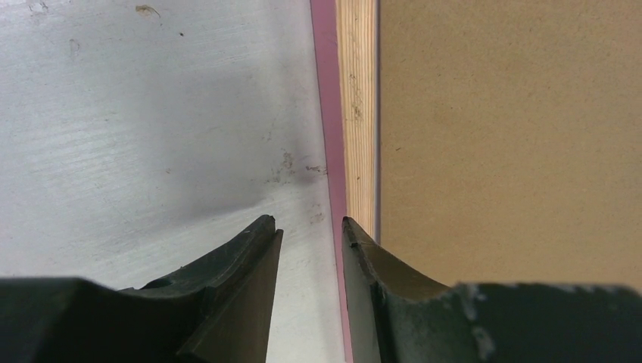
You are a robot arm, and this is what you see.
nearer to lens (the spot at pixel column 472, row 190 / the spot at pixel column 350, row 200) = spot at pixel column 350, row 200
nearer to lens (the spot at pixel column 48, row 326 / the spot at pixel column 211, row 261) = spot at pixel column 48, row 326
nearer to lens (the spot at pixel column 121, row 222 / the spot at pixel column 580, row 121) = spot at pixel column 121, row 222
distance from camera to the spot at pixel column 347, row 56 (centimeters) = 13.1
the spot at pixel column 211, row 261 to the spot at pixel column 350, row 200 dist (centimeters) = 9.6
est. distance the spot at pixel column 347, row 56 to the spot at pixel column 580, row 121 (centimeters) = 21.0
